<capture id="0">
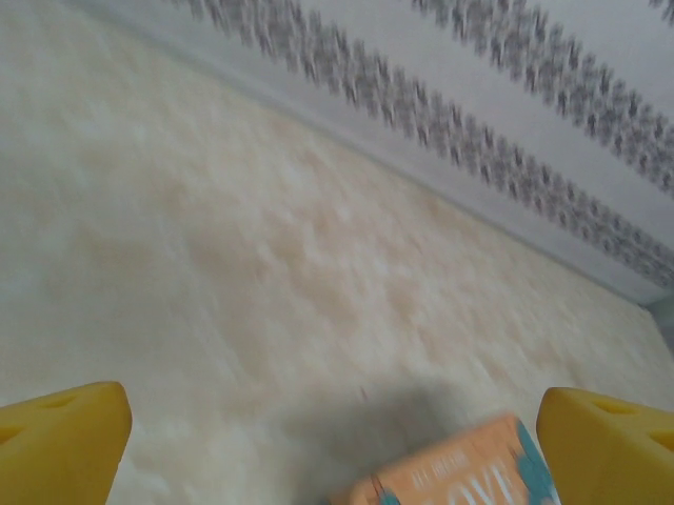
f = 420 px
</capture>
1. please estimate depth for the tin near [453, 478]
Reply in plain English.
Maybe 25.3 centimeters.
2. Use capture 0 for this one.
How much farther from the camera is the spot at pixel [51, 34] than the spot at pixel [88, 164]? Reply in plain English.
Looks like 5.5 centimeters.
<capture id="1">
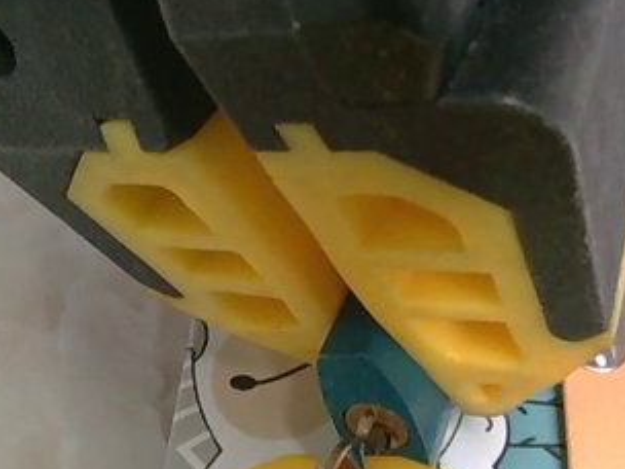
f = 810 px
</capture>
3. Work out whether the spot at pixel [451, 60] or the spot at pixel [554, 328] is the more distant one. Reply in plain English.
The spot at pixel [554, 328] sits farther back.
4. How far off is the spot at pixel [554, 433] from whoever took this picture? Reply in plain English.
Approximately 11.5 centimeters.
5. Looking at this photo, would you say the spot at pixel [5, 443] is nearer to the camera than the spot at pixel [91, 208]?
No
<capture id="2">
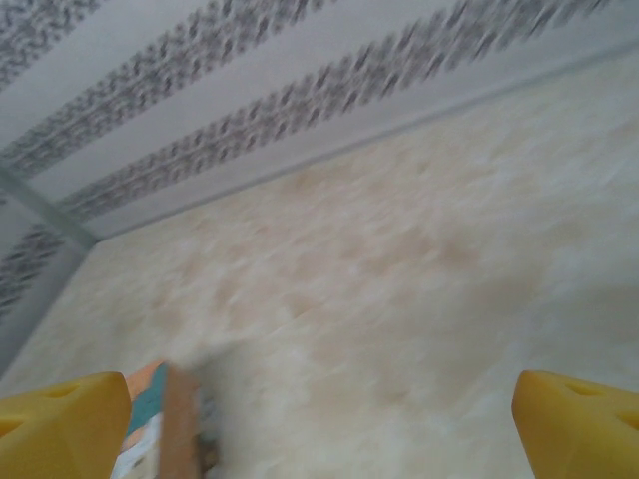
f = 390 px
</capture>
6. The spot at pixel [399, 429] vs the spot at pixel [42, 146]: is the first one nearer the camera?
Yes
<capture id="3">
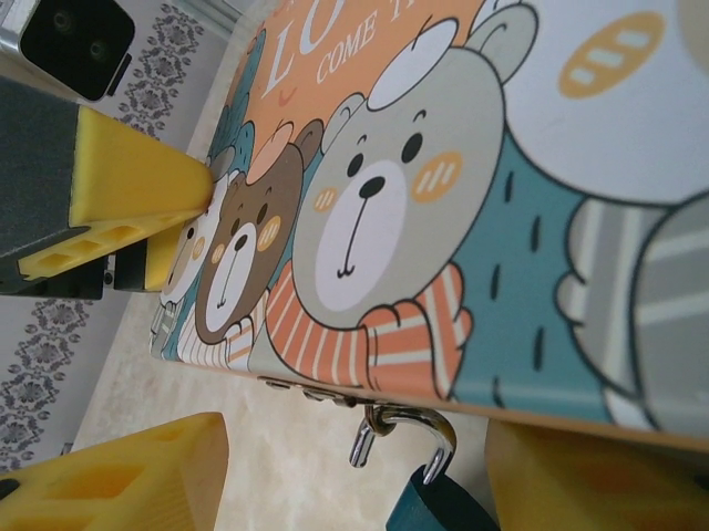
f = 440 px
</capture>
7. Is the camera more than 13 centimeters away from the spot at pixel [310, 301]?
No
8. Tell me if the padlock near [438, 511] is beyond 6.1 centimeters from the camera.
Yes
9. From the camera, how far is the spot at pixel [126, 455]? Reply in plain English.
Its depth is about 7.1 centimeters.
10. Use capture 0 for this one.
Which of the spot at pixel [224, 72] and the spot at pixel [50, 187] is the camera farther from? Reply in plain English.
Probably the spot at pixel [224, 72].
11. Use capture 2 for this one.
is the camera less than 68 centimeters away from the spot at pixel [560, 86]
Yes
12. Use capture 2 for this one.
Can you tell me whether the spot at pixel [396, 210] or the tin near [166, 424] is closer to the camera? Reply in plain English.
The tin near [166, 424], by the look of it.
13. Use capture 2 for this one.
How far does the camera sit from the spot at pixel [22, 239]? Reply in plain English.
80.2 centimeters from the camera.
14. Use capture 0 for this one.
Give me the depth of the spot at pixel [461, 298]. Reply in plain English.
Its depth is about 49.0 centimeters.
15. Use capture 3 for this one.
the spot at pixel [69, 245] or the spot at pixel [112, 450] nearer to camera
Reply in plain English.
The spot at pixel [112, 450] is closer to the camera.
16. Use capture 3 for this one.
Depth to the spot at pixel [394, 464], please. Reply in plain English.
I'd say 13.8 centimeters.
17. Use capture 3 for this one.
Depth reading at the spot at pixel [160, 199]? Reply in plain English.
Roughly 12.7 centimeters.
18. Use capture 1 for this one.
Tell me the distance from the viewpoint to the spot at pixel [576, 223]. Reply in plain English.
Somewhere near 6.0 centimeters.
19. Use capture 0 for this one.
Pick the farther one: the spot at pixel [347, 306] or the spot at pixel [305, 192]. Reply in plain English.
I'd go with the spot at pixel [305, 192].
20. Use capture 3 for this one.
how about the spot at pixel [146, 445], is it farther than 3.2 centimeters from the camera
Yes
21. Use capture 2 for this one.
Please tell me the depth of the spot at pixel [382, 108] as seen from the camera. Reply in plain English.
I'd say 54.0 centimeters.
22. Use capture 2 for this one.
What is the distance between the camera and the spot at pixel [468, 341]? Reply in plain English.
28.9 centimeters.
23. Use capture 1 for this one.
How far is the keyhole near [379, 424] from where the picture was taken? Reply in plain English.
I'd say 10.0 centimeters.
